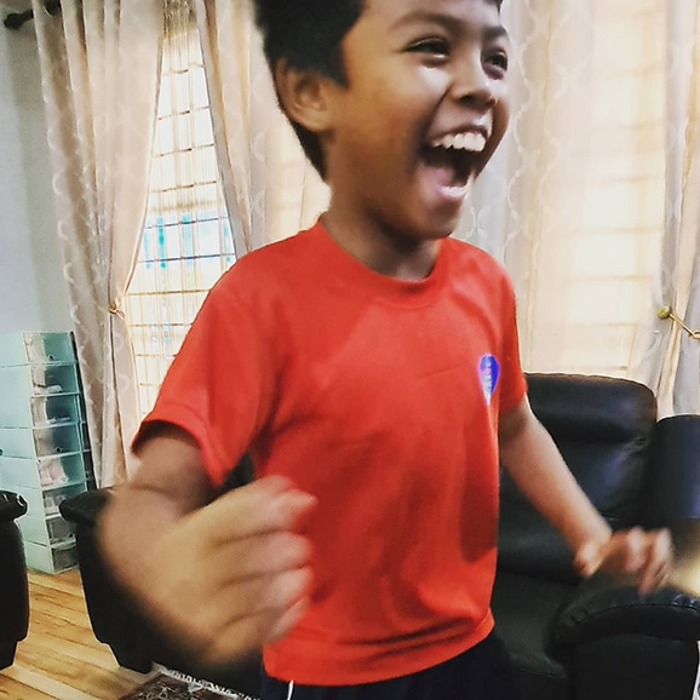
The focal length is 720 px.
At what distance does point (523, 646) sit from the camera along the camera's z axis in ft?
4.26

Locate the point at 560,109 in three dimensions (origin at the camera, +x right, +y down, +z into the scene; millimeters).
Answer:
(516, -591, 1783)

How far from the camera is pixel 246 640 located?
1.05 feet

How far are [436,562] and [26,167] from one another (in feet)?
9.63

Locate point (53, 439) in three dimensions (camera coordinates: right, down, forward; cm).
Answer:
(-111, 33, 271)

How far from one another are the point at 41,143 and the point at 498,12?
2.96 m

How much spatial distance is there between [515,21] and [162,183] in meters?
1.35

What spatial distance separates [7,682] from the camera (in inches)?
75.7

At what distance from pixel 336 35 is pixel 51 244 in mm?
2930

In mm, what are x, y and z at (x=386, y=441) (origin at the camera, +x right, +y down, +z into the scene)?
(21, 51, 406)

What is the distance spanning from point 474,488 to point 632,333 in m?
1.49

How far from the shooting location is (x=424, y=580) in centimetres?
45

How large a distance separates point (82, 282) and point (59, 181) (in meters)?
0.38

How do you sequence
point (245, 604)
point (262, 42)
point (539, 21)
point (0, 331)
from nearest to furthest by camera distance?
1. point (245, 604)
2. point (262, 42)
3. point (539, 21)
4. point (0, 331)

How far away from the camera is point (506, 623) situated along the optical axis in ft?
4.56

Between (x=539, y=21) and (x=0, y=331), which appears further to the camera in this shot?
(x=0, y=331)

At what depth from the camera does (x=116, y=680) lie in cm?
189

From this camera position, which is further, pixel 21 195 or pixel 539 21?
pixel 21 195

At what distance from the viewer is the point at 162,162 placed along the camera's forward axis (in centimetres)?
254

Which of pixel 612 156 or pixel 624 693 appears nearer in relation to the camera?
pixel 624 693

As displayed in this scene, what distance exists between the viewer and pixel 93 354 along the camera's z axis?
8.91 ft

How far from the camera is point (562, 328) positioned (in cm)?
188

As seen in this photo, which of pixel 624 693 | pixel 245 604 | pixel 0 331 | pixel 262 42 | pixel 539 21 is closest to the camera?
pixel 245 604
